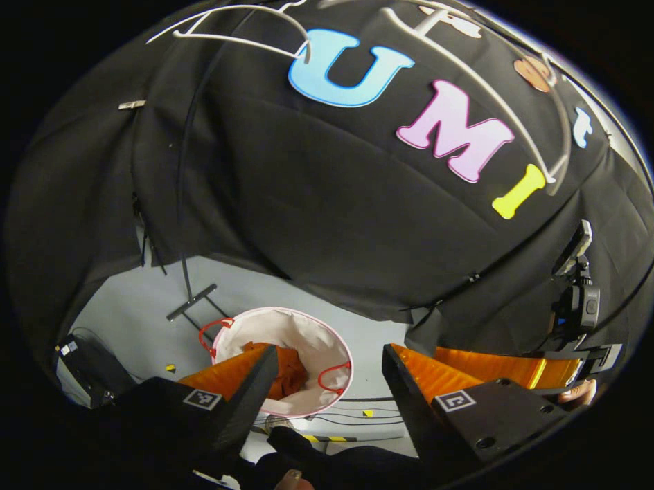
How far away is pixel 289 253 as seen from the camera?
1.053 m

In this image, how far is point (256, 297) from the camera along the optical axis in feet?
3.679

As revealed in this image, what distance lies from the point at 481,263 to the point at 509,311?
33.8cm

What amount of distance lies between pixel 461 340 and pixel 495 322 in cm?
24.4

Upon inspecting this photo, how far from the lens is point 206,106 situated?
20.65 inches

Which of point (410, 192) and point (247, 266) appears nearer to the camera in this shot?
point (410, 192)

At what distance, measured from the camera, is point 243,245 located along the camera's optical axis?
1088mm

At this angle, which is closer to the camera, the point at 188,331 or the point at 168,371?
the point at 168,371

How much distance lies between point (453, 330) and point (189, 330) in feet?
4.625

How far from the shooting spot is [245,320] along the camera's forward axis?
59.8cm

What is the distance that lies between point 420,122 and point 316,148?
12.94 inches

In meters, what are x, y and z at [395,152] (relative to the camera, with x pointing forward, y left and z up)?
(0.595, -0.207, 0.319)

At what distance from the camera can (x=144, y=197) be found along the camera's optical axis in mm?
723

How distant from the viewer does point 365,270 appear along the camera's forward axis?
3.464ft

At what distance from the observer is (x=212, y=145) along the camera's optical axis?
0.655m

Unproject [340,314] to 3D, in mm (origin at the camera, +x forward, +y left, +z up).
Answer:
(1251, -79, -468)

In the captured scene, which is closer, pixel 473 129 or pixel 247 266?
pixel 473 129

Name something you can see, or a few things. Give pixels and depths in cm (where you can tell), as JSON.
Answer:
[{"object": "crumpled orange clothes", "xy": [289, 375], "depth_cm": 68.0}, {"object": "dark box", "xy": [86, 373]}, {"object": "grey floor", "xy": [138, 321]}]
